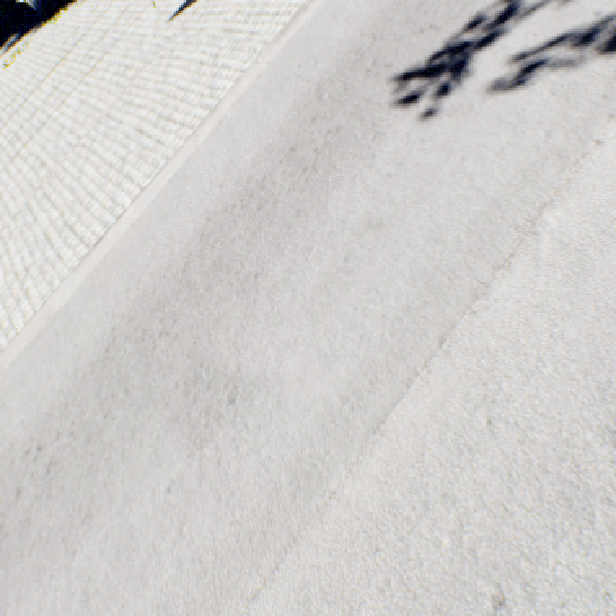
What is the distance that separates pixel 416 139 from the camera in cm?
452

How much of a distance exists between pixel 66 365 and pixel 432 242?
4157 mm

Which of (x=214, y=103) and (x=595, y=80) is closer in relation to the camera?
(x=595, y=80)

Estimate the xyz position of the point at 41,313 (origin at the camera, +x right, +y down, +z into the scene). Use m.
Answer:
(-3.44, 0.05, 6.51)

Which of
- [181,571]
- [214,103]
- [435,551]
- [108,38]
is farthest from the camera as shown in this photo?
[108,38]

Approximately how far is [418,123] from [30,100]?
459 inches

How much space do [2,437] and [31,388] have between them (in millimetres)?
568

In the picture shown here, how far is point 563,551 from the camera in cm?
279

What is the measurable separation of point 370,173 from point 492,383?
2.18 metres

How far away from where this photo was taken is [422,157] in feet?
14.4

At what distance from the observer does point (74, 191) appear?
25.5ft

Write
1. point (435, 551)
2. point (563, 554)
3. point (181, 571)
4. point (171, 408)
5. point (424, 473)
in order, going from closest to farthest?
point (563, 554)
point (435, 551)
point (424, 473)
point (181, 571)
point (171, 408)

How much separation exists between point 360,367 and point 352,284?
70cm

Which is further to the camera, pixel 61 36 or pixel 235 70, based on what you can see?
pixel 61 36

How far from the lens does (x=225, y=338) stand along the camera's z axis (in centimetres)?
462

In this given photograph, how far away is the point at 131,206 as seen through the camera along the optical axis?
6.63 m

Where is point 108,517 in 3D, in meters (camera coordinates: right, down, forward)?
(-1.64, 1.67, 4.37)

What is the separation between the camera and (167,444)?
441 cm

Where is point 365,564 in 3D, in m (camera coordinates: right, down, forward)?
(0.31, 1.43, 3.22)

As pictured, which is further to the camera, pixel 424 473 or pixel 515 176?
pixel 515 176

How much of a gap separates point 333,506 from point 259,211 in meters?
2.88

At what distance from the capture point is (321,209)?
4.74 m

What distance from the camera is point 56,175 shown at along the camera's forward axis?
867cm
